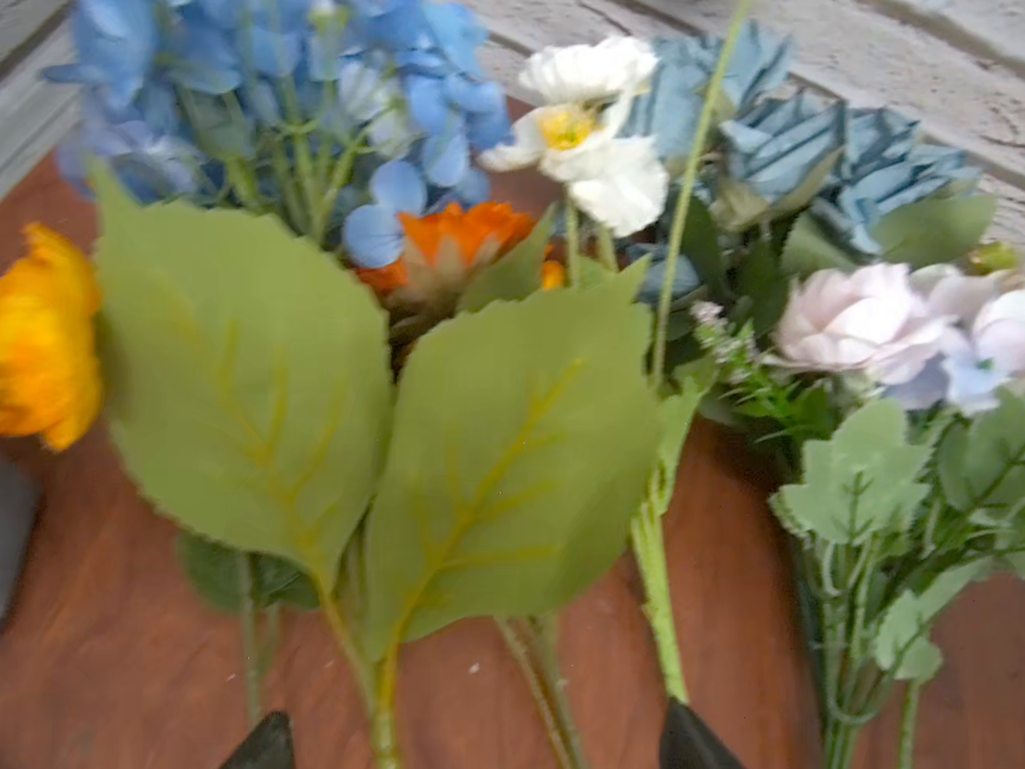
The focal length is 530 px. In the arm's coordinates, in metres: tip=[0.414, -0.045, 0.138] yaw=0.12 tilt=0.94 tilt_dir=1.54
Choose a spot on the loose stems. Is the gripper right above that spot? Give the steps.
Loose stems: at (388, 755)
Where the gripper would land: (406, 724)
Offset right in the picture ~ -0.008 m
Offset up in the picture ~ -0.007 m
Picture right, in the arm's axes = (cos(yaw), sin(yaw)) = (cos(0.12), sin(0.12)) = (0.993, 0.120)
Picture up, in the arm's axes = (-sin(yaw), cos(yaw)) = (-0.120, 0.993)
Move = offset right * picture right + offset up * picture up = -0.008 * (0.993, 0.120) + (-0.007) * (-0.120, 0.993) = (-0.007, -0.008) m
New position = tip + move = (0.414, -0.045) + (-0.007, -0.008) = (0.407, -0.053) m
Length of the move = sqrt((-0.007)**2 + (-0.008)**2) = 0.011 m
Lined up (within 0.02 m)? 0.011 < 0.02, so yes
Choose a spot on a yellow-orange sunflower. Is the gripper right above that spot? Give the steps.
Yellow-orange sunflower: at (38, 337)
Where the gripper would land: (406, 724)
Offset right in the picture ~ -0.116 m
Offset up in the picture ~ 0.093 m
Picture right, in the arm's axes = (cos(yaw), sin(yaw)) = (cos(0.12), sin(0.12)) = (0.993, 0.120)
Picture up, in the arm's axes = (-sin(yaw), cos(yaw)) = (-0.120, 0.993)
Move = offset right * picture right + offset up * picture up = -0.116 * (0.993, 0.120) + 0.093 * (-0.120, 0.993) = (-0.126, 0.078) m
New position = tip + move = (0.414, -0.045) + (-0.126, 0.078) = (0.288, 0.033) m
Length of the move = sqrt((-0.126)**2 + 0.078**2) = 0.148 m
Lined up (within 0.02 m)? 0.148 >= 0.02, so no
